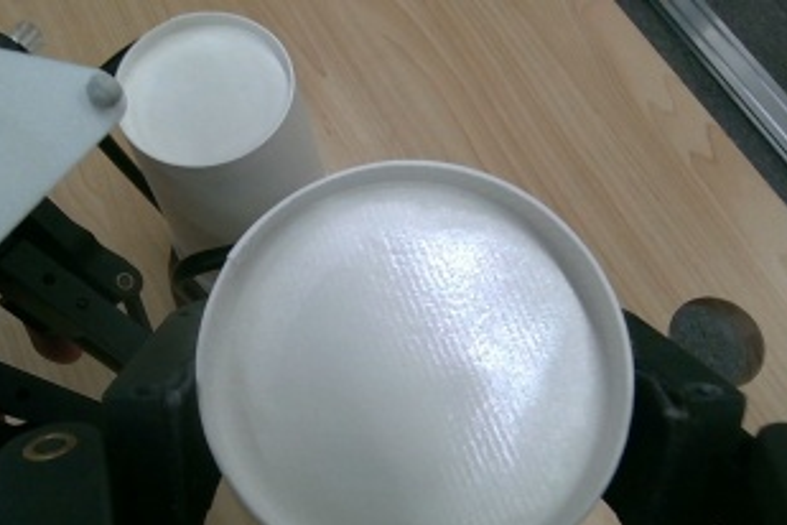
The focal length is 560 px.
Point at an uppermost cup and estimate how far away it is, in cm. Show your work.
Position in the image: (418, 370)
Edge pixels: (197, 377), (632, 377)
Size in pixels = 632 - 197 = 435 px
Real size: about 5.7 cm
Distance = focal length * real size / size in pixels = 560 * 5.7 / 435 = 7.3 cm
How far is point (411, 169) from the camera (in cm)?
7.8
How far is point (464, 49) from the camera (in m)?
0.34
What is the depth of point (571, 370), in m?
0.07
